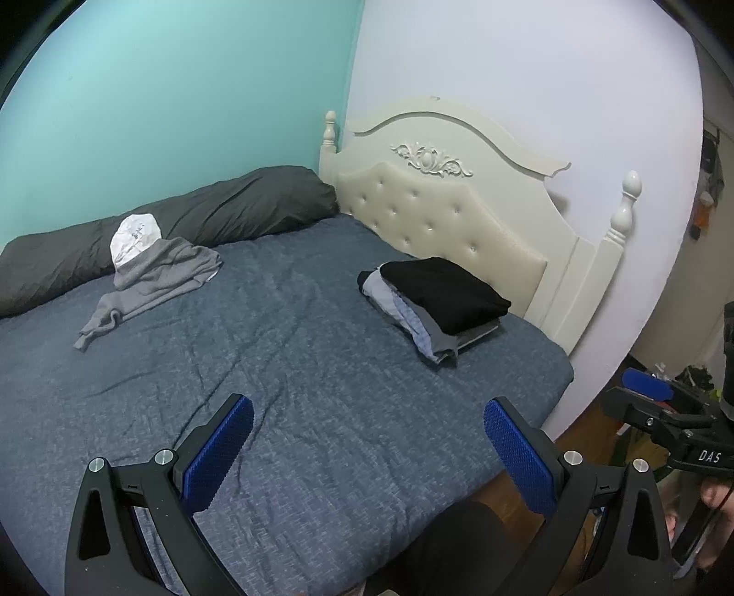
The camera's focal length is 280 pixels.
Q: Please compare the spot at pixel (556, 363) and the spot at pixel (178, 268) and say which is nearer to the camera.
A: spot at pixel (556, 363)
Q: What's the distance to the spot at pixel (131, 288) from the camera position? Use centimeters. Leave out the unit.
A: 70.0
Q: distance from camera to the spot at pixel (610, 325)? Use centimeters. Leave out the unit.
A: 63.9
